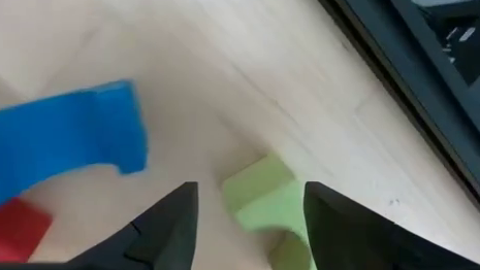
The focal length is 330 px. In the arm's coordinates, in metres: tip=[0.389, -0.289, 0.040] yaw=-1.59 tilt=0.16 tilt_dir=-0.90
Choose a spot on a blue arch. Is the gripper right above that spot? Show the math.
Blue arch: at (42, 150)
Spot straight below the gripper: (231, 155)
Error right in the image ≈ -0.072 m
Error up in the image ≈ 0.010 m
Image right, in the arm's axes = (cos(yaw), sin(yaw)) = (cos(-1.59), sin(-1.59)) = (-0.019, -1.000)
Image up, in the arm's axes = (-sin(yaw), cos(yaw)) = (1.000, -0.019)
Move = error right × image right + error up × image up = -0.072 × (-0.019, -1.000) + 0.010 × (1.000, -0.019) = (0.011, 0.072) m
Target = tip + move = (0.389, -0.289) + (0.011, 0.072) = (0.400, -0.217) m
Distance to move = √(0.011² + 0.072²) = 0.073 m
Lined up (within 0.02 m)? 0.073 ≥ 0.02, so no
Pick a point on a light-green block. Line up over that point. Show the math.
Light-green block: at (261, 197)
Spot straight below the gripper: (231, 155)
Error right in the image ≈ 0.008 m
Error up in the image ≈ -0.012 m
Image right, in the arm's axes = (cos(yaw), sin(yaw)) = (cos(-1.59), sin(-1.59)) = (-0.019, -1.000)
Image up, in the arm's axes = (-sin(yaw), cos(yaw)) = (1.000, -0.019)
Move = error right × image right + error up × image up = 0.008 × (-0.019, -1.000) + (-0.012) × (1.000, -0.019) = (-0.012, -0.008) m
Target = tip + move = (0.389, -0.289) + (-0.012, -0.008) = (0.377, -0.297) m
Distance to move = √((-0.012)² + (-0.008)²) = 0.014 m
Lined up to begin with (within 0.02 m)? 0.014 < 0.02, so yes
